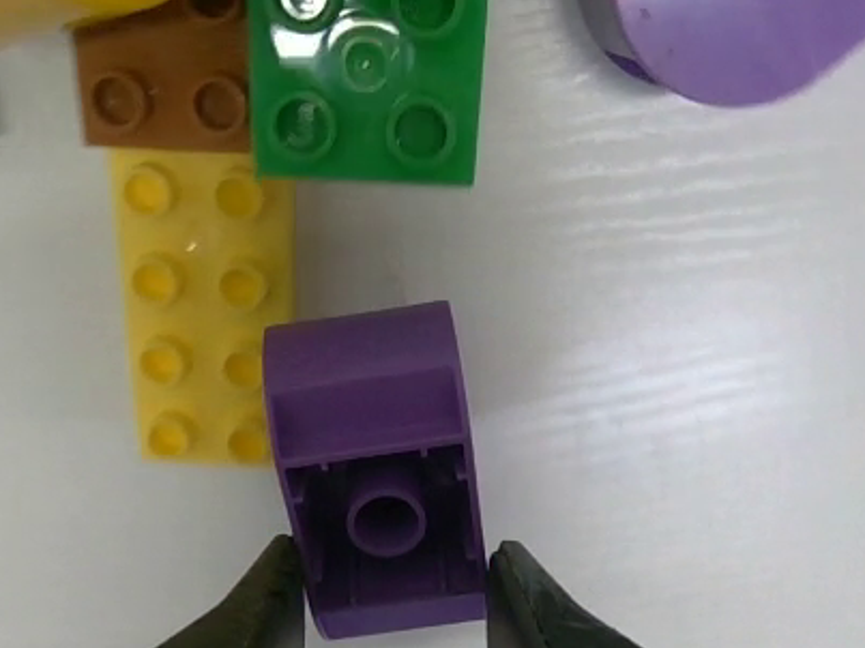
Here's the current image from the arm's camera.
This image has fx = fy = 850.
For someone facing the lens head-on, which arm, right or left, would have to reach across their body to touch the yellow brick at (207, 232)?
a) left
b) right
a)

Between the green brick at (363, 18) and the yellow brick at (207, 232), which would max() with key set to pixel x return, the yellow brick at (207, 232) or the green brick at (363, 18)?
a) the green brick
b) the yellow brick
a)

Measuring distance in pixels from the image's bottom edge, which of the yellow brick at (207, 232) or the green brick at (363, 18) is farther?
a) the green brick
b) the yellow brick
a)

